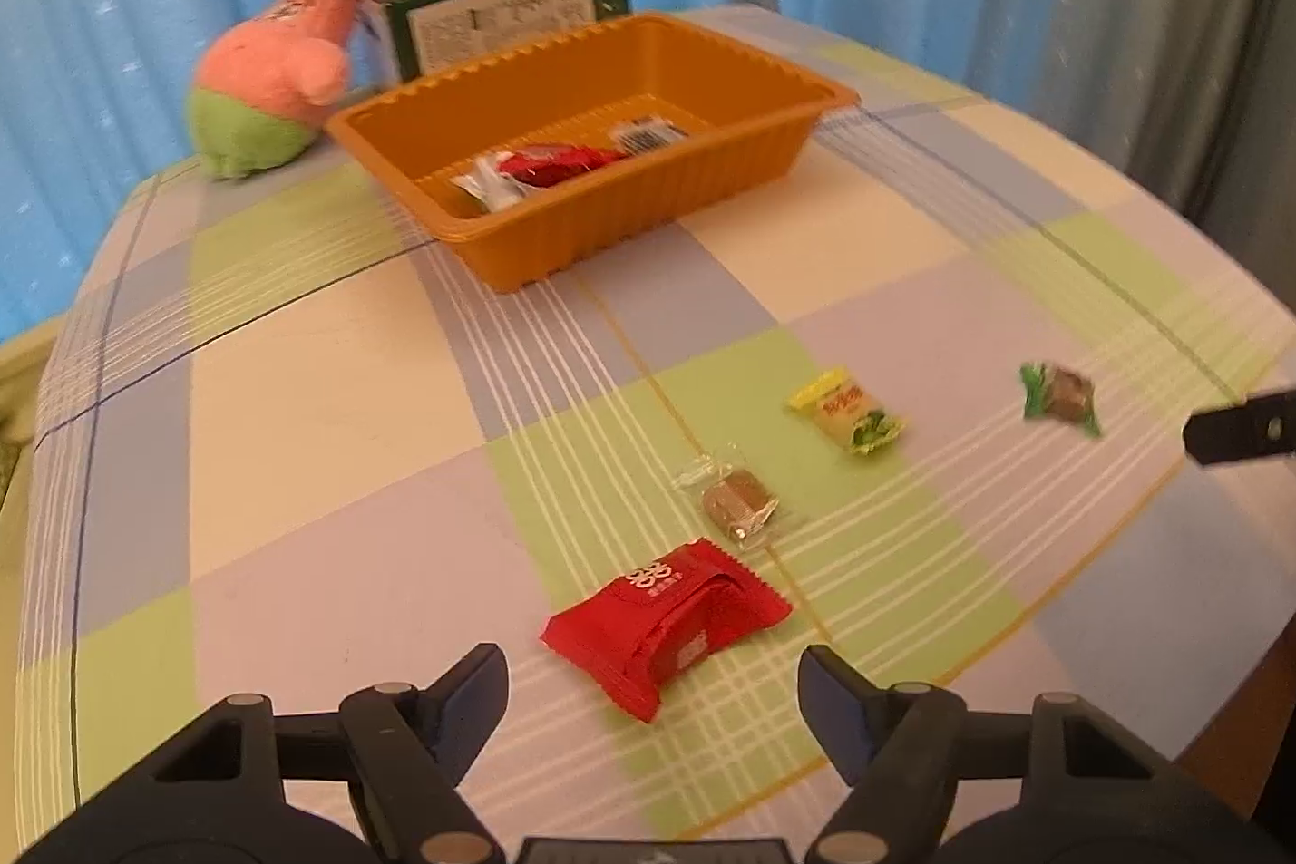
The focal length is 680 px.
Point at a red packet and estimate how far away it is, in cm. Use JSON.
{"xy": [645, 628], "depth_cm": 19.7}
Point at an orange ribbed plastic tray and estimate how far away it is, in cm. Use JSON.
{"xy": [720, 88], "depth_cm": 42.2}
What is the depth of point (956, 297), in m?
0.33
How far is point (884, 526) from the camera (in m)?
0.24
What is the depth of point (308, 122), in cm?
45.6
